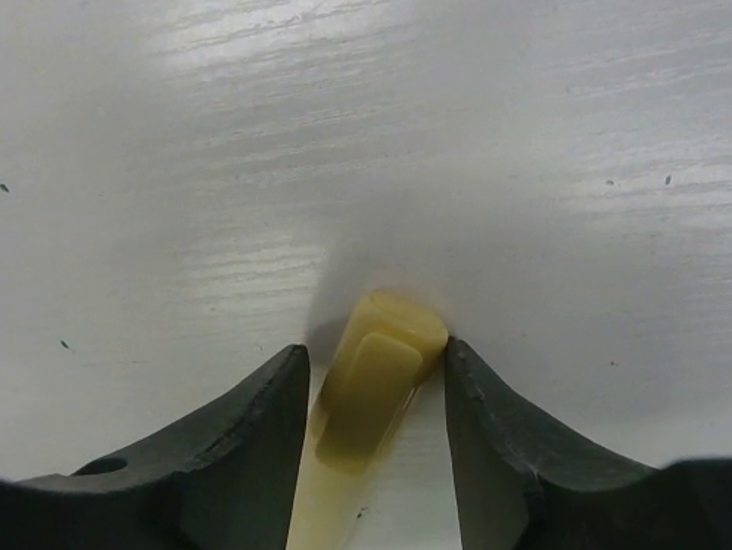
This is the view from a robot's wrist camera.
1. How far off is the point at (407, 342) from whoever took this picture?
approx. 0.135 m
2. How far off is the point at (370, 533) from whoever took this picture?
approx. 0.176 m
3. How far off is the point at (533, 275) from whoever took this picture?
approx. 0.138 m
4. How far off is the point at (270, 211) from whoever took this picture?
approx. 0.143 m
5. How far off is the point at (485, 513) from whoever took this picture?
approx. 0.077 m
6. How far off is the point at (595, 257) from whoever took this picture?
approx. 0.135 m
